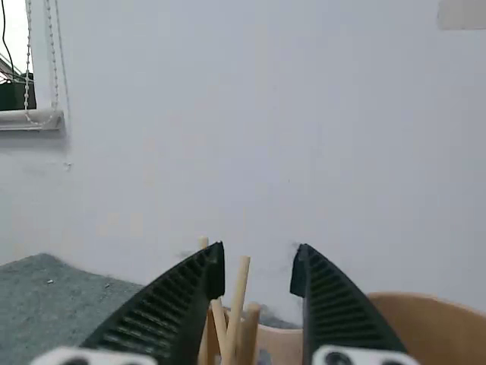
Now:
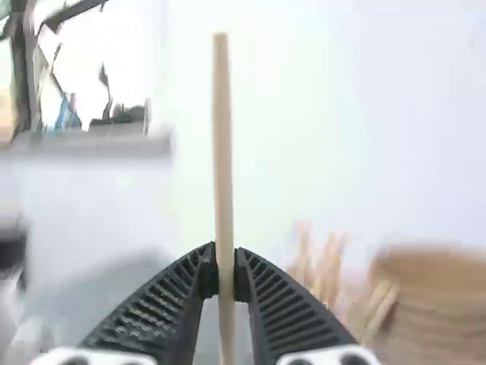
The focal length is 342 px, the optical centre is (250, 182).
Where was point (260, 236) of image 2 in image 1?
[177, 242]
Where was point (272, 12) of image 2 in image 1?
out of view
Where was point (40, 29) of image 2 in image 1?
out of view
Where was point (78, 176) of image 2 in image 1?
out of view
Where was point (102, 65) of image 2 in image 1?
out of view
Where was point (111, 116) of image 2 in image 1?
out of view
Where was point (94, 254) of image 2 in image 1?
out of view
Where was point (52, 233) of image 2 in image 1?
out of view
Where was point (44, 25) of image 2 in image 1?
out of view
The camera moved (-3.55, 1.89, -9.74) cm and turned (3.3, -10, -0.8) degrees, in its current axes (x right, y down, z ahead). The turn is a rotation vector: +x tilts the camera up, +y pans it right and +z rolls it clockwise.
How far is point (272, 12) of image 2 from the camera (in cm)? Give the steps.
In image 1: out of view, so can't triangulate
Depth by eye ≈ 50.7 cm
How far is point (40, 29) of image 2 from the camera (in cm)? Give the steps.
In image 1: out of view, so can't triangulate
Depth by eye ≈ 102.4 cm
